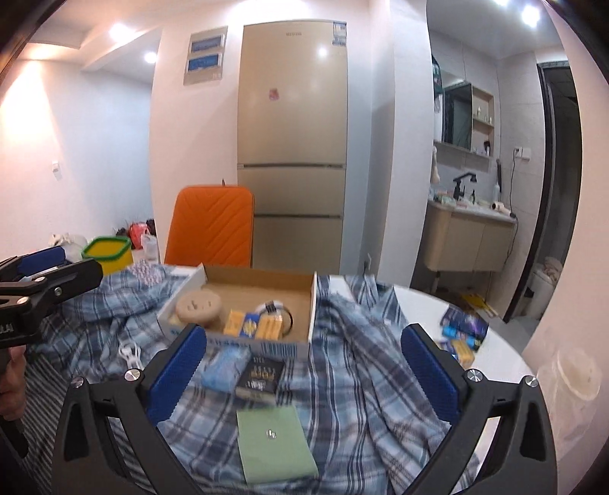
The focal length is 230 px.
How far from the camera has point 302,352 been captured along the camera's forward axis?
29.5 cm

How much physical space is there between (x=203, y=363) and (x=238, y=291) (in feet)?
0.609

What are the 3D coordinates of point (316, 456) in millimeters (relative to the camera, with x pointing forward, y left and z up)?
(173, -13, -203)

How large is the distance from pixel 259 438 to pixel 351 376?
0.465ft

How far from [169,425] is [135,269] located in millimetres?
391

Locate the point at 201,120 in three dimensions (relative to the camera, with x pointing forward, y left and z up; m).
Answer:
(1.348, 0.735, 0.971)

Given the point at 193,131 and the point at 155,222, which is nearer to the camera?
the point at 193,131

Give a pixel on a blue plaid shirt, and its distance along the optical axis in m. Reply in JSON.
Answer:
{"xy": [362, 366], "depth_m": 0.283}

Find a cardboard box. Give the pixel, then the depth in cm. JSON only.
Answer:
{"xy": [267, 343], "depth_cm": 29.1}

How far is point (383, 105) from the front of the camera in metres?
1.099

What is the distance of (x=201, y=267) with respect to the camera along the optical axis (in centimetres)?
45.0

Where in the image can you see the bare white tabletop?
(495, 366)

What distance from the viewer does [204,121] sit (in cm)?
135.3

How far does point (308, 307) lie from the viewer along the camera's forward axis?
41.6 centimetres

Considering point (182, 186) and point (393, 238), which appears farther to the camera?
point (182, 186)

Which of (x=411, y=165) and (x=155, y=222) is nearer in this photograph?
(x=411, y=165)

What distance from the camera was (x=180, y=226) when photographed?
0.752 meters

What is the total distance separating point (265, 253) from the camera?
1198 millimetres

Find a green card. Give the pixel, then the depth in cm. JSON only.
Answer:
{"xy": [274, 442], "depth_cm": 18.3}

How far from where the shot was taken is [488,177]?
4.670 ft

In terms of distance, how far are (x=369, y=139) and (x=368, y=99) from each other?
0.999 ft
